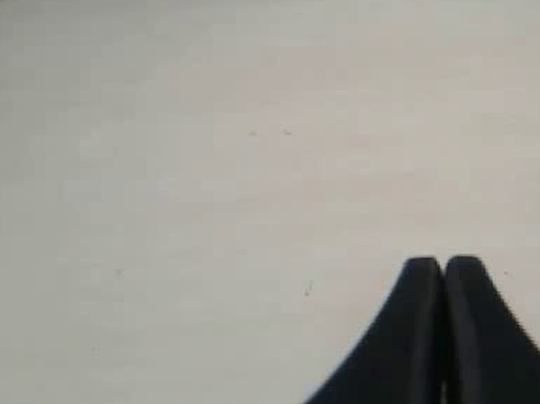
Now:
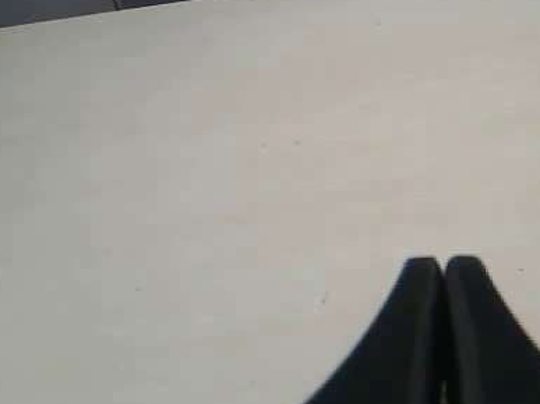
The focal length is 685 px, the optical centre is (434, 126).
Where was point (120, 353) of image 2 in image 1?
[101, 335]
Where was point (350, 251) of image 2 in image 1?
[338, 246]
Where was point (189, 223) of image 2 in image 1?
[176, 209]
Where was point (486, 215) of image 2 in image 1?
[475, 218]
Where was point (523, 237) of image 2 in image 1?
[511, 242]
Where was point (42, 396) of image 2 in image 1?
[20, 375]
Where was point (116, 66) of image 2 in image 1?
[108, 46]
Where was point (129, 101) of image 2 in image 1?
[120, 82]
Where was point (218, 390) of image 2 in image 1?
[199, 378]
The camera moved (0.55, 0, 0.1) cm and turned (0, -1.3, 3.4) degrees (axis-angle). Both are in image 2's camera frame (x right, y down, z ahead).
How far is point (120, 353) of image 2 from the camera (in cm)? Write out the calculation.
Match in image 1: (101, 335)
Lens distortion: small
With the camera's turn undone = (101, 335) rotated by (0, 1.3, -3.4) degrees = (133, 352)
Parallax in x = 133 - 120 = 13 px
Pixels from centre = 133 - 434 = -301 px
Depth = (focal length * move right - pixels from centre * move ahead) / parallax = (685 * 0.55 - (-301) * 0.1) / 13 = (376.75 - (-30.1)) / 13 = 406.85 / 13 = 31.3 cm
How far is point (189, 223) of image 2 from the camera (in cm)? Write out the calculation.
Match in image 1: (176, 209)
Lens distortion: small
With the camera's turn undone = (176, 209) rotated by (0, 1.3, -3.4) degrees = (199, 223)
Parallax in x = 199 - 189 = 10 px
Pixels from centre = 199 - 434 = -235 px
Depth = (focal length * move right - pixels from centre * move ahead) / parallax = (685 * 0.55 - (-235) * 0.1) / 10 = (376.75 - (-23.5)) / 10 = 400.25 / 10 = 40.0 cm
